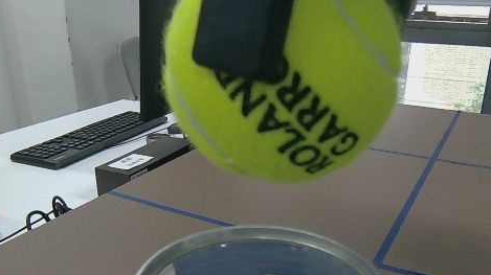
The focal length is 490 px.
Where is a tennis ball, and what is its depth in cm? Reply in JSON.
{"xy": [295, 129], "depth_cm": 10.5}
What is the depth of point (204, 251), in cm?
16.4
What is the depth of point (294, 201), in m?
0.700
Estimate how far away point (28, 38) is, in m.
2.167
